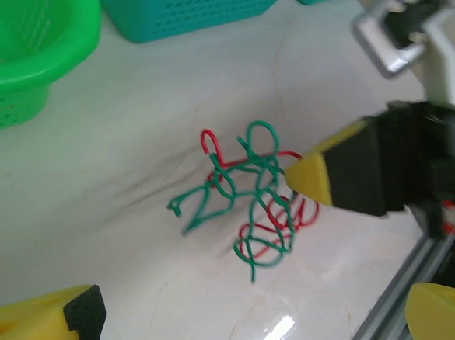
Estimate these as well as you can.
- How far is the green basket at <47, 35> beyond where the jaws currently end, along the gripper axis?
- ~0.16 m.
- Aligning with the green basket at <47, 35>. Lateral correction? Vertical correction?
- Left by 0.14 m, up by 0.08 m.
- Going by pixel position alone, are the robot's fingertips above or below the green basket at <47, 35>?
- Below.
